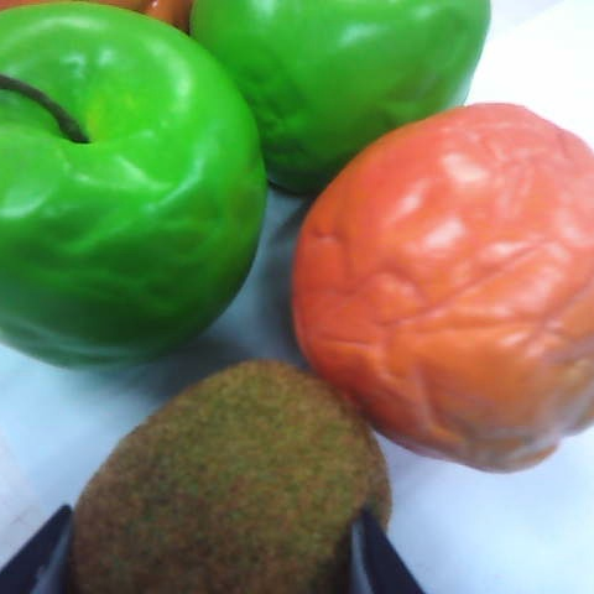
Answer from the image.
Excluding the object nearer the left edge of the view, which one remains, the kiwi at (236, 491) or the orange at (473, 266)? the orange
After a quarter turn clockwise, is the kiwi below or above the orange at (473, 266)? above
